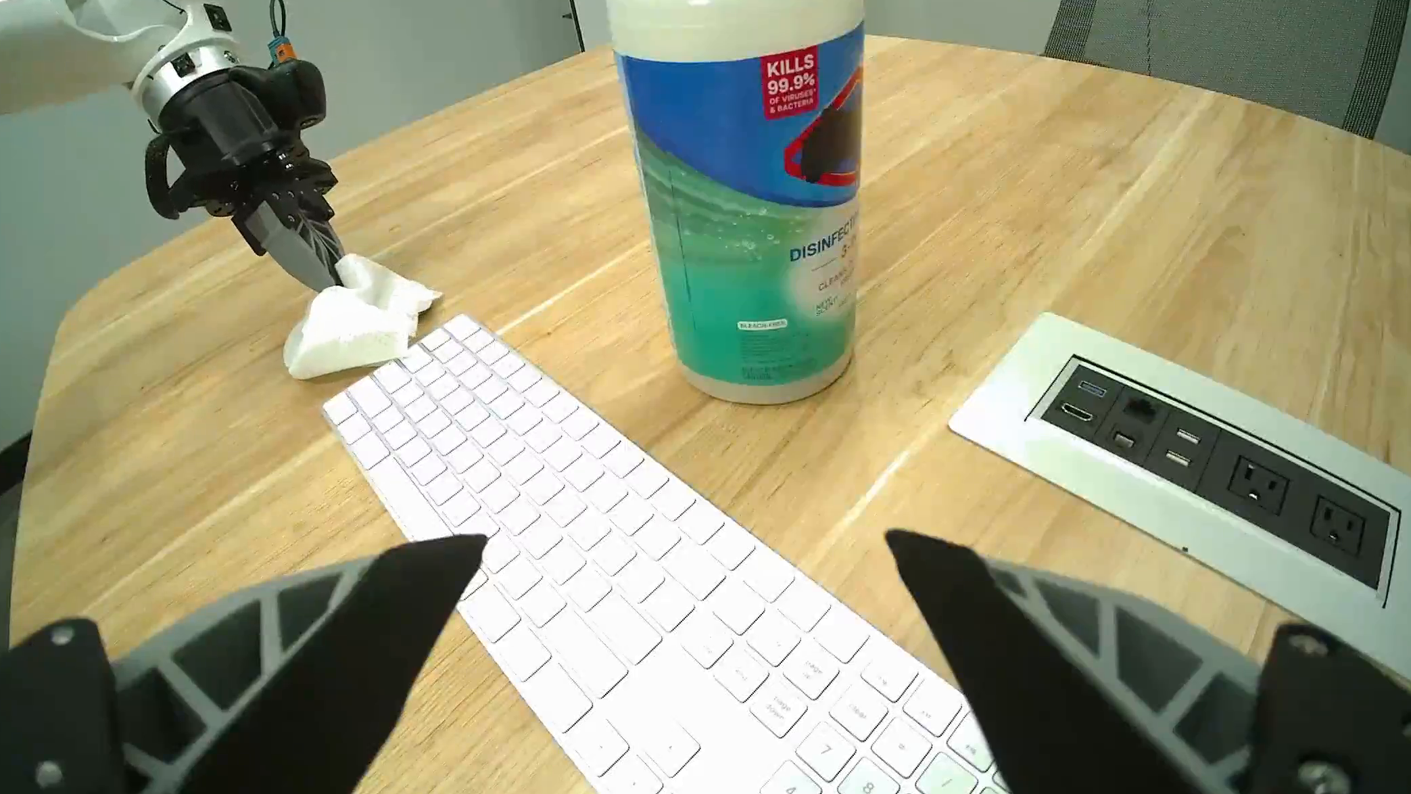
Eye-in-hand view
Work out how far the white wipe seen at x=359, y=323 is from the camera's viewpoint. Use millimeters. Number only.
421

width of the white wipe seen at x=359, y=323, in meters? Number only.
0.069

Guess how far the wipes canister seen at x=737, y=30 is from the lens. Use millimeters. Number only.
230

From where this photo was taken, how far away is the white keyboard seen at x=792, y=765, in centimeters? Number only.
21.8

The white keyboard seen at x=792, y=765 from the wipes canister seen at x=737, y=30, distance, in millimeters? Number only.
263

